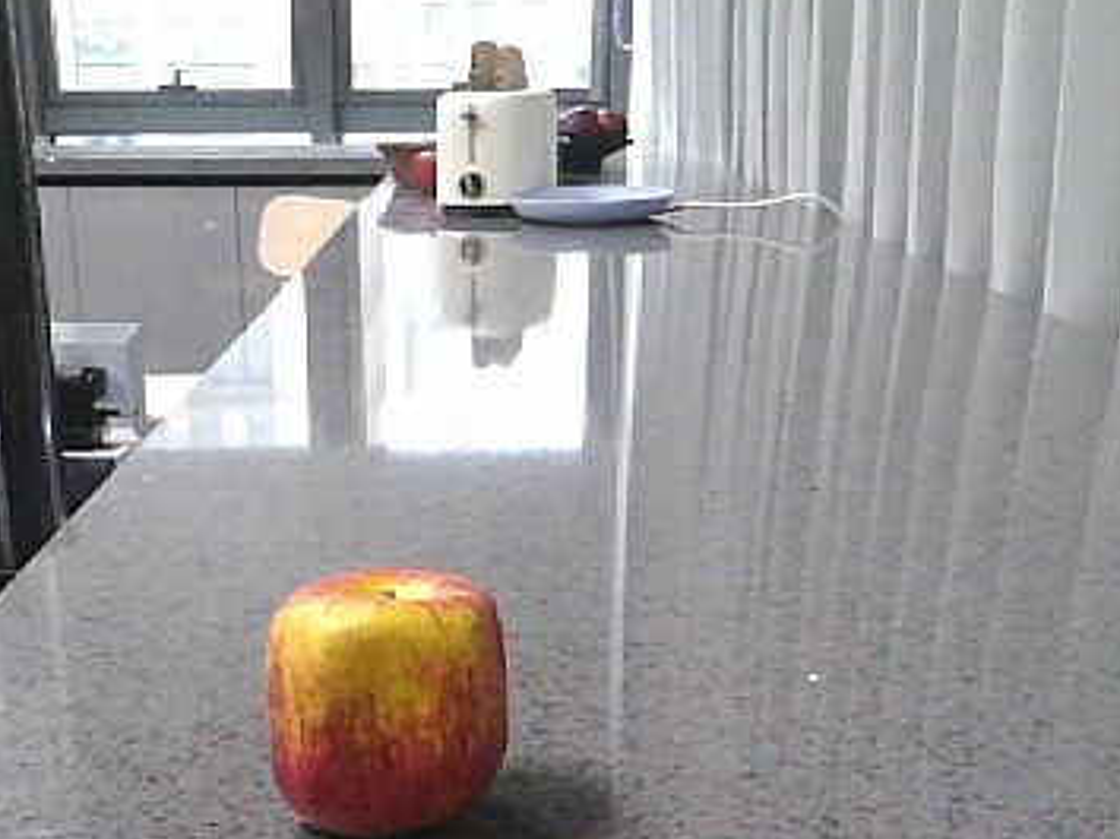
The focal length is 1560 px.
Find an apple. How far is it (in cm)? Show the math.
Pixel: (390, 704)
Endpoints: (387, 568), (387, 837)
Size in the image = 837 - 568 = 269 px
Physical size ~ 7.3 cm
Depth = focal length * physical size / size in the image = 1560 * 7.3 / 269 = 42.3 cm
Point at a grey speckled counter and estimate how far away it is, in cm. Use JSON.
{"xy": [957, 631], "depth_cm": 57.8}
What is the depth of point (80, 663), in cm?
56.3
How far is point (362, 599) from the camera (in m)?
0.411
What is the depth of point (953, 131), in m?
1.584
